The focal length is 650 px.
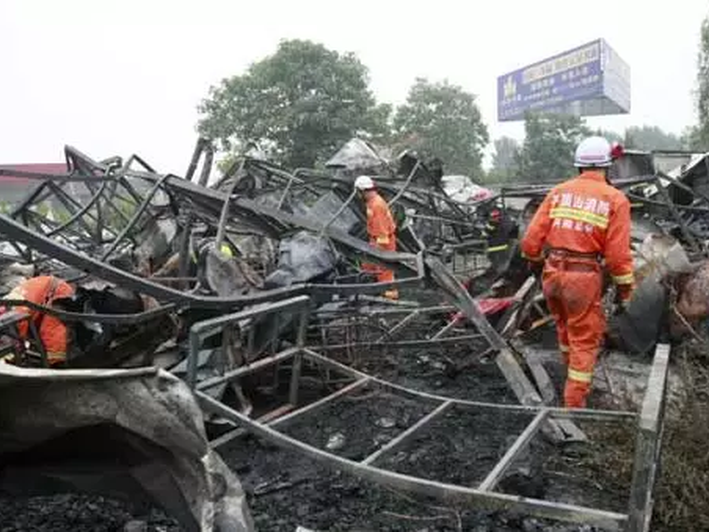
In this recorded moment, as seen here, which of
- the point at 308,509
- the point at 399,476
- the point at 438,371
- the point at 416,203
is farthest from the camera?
the point at 416,203

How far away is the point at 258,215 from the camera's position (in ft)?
13.5

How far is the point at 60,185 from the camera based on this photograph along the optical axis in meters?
5.07

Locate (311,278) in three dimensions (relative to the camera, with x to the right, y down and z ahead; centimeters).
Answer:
(-24, 7, 357)

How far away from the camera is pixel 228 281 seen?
3542mm

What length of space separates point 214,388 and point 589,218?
2210 millimetres

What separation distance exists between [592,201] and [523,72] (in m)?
43.9

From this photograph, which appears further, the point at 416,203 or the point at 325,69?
the point at 325,69

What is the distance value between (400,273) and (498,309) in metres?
1.40

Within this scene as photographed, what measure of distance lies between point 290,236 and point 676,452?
235 centimetres

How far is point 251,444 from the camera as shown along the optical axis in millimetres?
3302

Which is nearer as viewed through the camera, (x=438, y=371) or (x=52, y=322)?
(x=52, y=322)

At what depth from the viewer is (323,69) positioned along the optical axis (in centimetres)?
2417

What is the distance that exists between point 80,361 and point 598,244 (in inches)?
112

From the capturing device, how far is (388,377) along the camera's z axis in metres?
4.56

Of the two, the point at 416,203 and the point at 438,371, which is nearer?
the point at 438,371

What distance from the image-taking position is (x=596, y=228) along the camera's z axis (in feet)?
11.8

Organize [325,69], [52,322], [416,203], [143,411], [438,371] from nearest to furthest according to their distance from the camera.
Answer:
[143,411]
[52,322]
[438,371]
[416,203]
[325,69]

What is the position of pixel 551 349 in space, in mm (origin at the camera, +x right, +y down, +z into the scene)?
(1517, 640, 4997)

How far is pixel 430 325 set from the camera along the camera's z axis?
17.9 ft

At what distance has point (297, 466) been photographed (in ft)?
10.2

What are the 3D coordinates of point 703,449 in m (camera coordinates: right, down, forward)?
(1.40, 0.73, 2.59)

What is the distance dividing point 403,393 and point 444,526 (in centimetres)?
69
